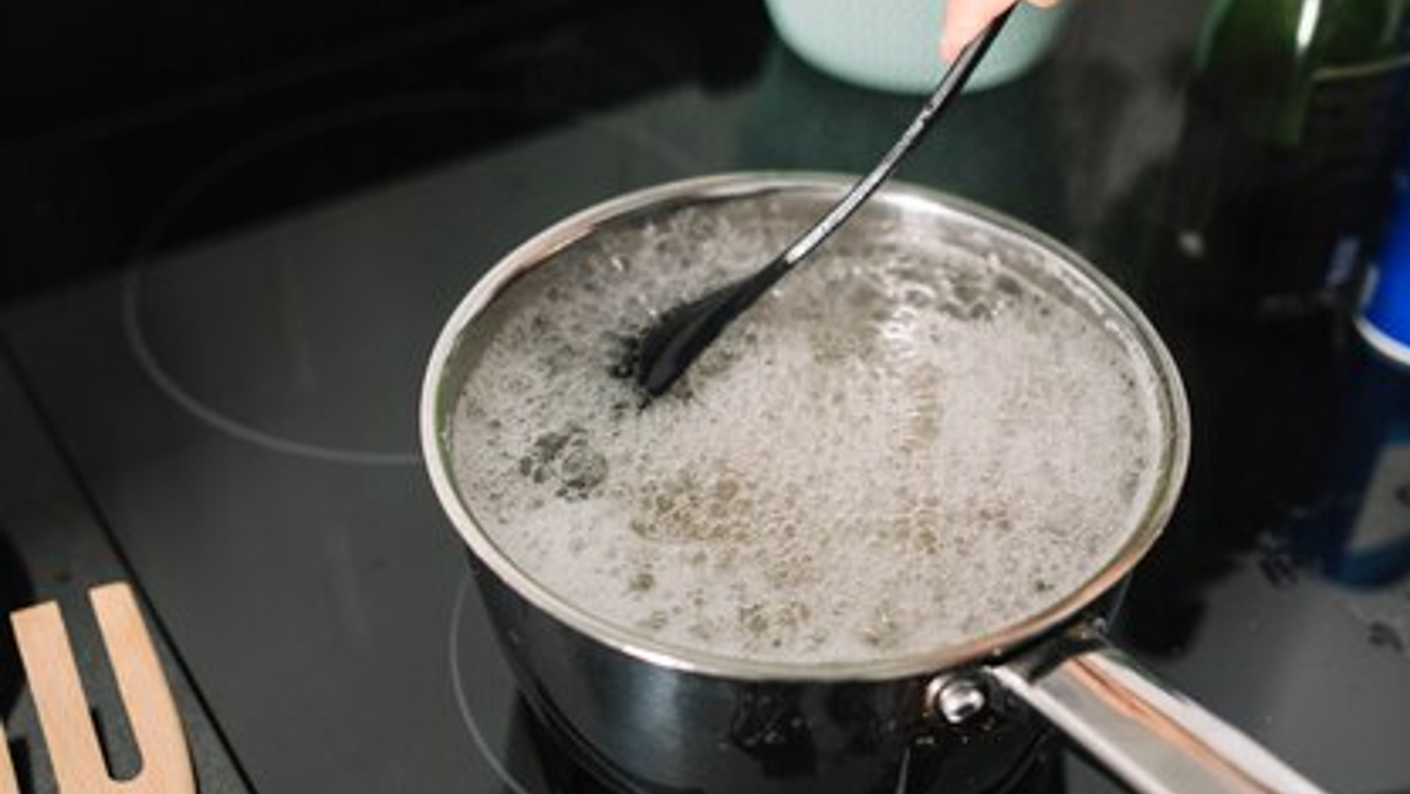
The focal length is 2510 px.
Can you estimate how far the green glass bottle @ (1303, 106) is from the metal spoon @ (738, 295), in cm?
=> 22.9
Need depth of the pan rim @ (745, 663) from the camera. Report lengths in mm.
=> 525
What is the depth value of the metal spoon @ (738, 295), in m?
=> 0.635
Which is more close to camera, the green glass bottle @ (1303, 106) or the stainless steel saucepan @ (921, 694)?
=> stainless steel saucepan
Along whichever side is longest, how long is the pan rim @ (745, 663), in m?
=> 0.168
